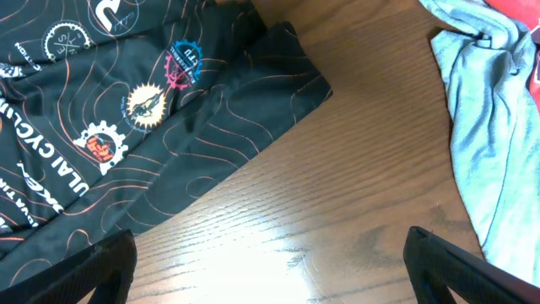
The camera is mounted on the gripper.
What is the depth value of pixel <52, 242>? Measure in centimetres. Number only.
25.1
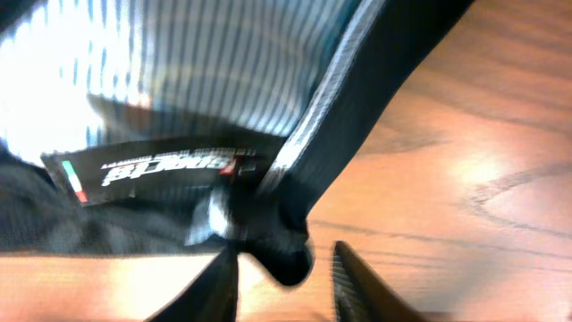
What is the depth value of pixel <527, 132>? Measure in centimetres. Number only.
12.0
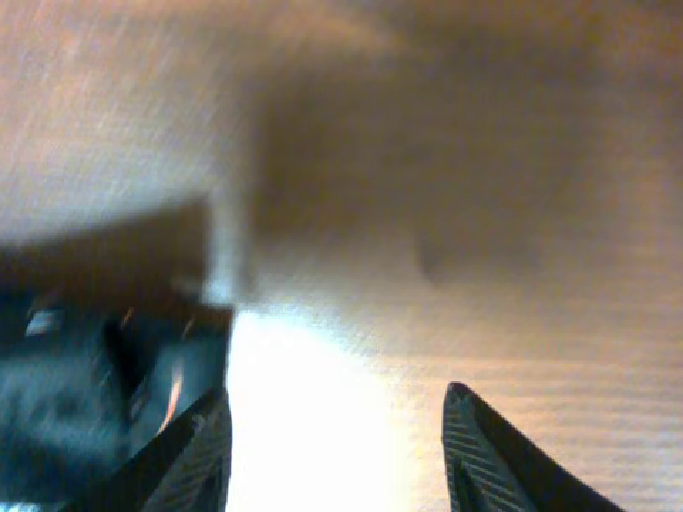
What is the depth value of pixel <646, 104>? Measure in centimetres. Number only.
11.9
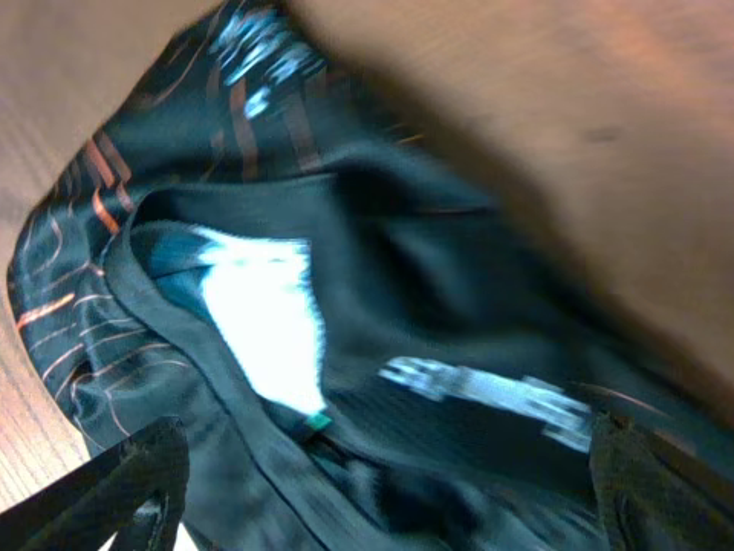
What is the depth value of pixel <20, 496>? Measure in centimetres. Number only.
24.8
